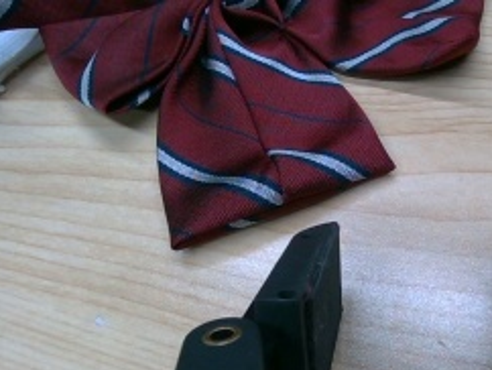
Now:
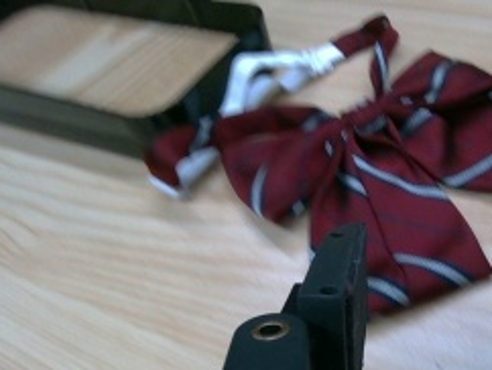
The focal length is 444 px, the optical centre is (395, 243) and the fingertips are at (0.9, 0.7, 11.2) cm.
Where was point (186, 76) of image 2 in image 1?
out of view
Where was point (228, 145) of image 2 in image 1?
[52, 25]
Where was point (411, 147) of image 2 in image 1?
[296, 25]
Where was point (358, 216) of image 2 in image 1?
[226, 107]
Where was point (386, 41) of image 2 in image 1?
out of view
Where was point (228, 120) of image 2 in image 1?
out of view
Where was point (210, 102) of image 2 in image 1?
out of view
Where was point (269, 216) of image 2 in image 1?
[101, 106]
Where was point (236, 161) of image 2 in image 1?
[62, 44]
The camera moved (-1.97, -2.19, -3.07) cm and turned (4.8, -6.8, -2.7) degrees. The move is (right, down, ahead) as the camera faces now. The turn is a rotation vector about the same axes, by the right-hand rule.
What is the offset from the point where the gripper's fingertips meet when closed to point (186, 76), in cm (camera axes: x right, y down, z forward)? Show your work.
In image 1: out of view, so can't triangulate
Depth by eye ≈ 23.6 cm
Right of the camera ≈ -11.3 cm
Down from the camera ≈ -9.0 cm
From the fingertips = (right, down, depth) - fingertips = (-11.3, -9.0, 23.6) - (0.9, 0.7, 11.2) = (-12.2, -9.7, 12.4) cm
Between the fingers? no
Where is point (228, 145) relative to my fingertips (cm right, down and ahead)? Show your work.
In image 1: (52, 25)
Lens distortion: small
With the camera's turn undone = (52, 25) rotated by (-4.8, 6.8, 2.7) degrees = (148, 71)
Shift in x = 148 - 228 = -80 px
Pixels from centre = 148 - 395 = -247 px
Depth = (focal length × move right - pixels from centre × move ahead) / shift = (444 × (-1.97) - (-247) × (-3.07)) / (-80) = (-874.68 - 758.29) / (-80) = -1632.97 / (-80) = 20.4 cm
Right of the camera = (x - centre x) × depth / focal length = (228 - 395) × 20.4 / 444 = -7.7 cm
Down from the camera = (y - centre y) × depth / focal length = (145 - 243) × 20.4 / 444 = -4.5 cm
From the fingertips = (right, down, depth) - fingertips = (-7.7, -4.5, 20.4) - (0.9, 0.7, 11.2) = (-8.6, -5.2, 9.2) cm
Between the fingers? no
